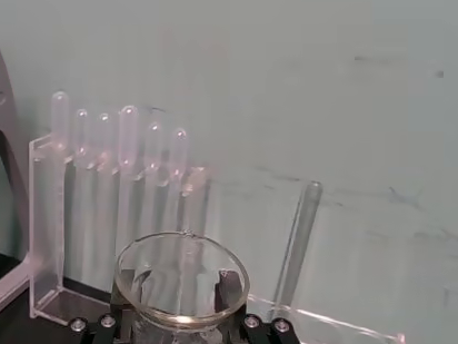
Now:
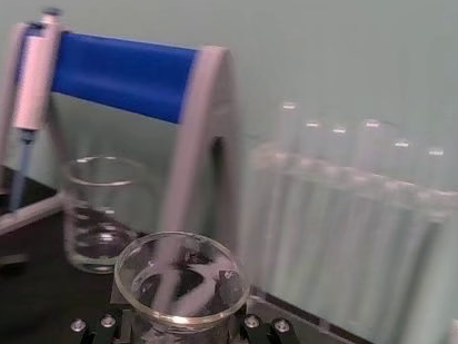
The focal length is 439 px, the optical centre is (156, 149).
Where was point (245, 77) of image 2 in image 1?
[33, 69]
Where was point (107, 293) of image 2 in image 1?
out of view
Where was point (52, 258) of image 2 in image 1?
out of view
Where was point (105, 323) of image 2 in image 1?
on the gripper
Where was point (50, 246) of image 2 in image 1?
out of view
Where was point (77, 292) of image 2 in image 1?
out of view
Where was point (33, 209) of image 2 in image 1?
out of view
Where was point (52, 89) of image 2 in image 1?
out of view
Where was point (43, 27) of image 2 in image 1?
out of view
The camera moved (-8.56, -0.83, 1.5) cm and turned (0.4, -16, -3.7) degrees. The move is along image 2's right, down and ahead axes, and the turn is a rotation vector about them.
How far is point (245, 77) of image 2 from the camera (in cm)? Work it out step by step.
In image 1: (33, 69)
Lens distortion: small
Corrected for the turn = (33, 69) rotated by (-0.4, 16, 3.7) degrees = (164, 71)
Shift in x = 164 - 245 = -81 px
Pixels from centre = 164 - 156 = 8 px
Depth = (focal length * move right - pixels from centre * move ahead) / shift = (439 * (-8.56) - 8 * 1.5) / (-81) = (-3757.84 - 12) / (-81) = -3769.84 / (-81) = 46.5 cm
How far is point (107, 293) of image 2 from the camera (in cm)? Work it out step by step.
In image 1: out of view, so can't triangulate
Depth ~ 48.1 cm
